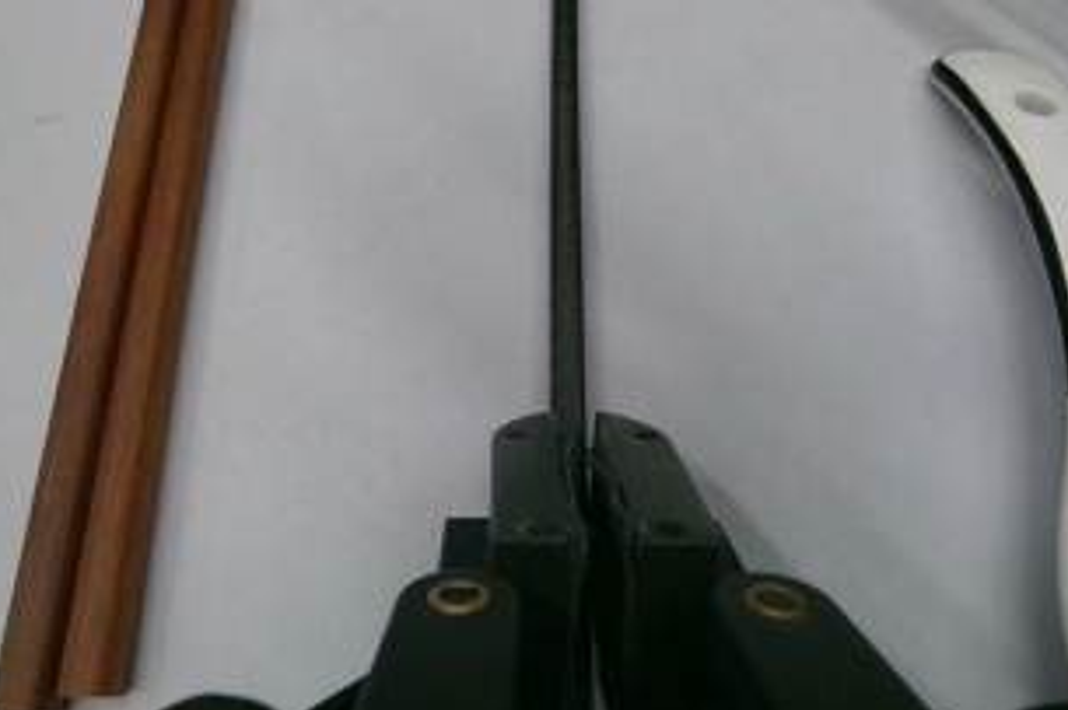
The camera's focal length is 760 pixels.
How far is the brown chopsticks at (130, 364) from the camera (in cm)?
11.2
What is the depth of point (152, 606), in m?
0.10
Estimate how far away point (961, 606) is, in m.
0.10
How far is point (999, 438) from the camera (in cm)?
11.0
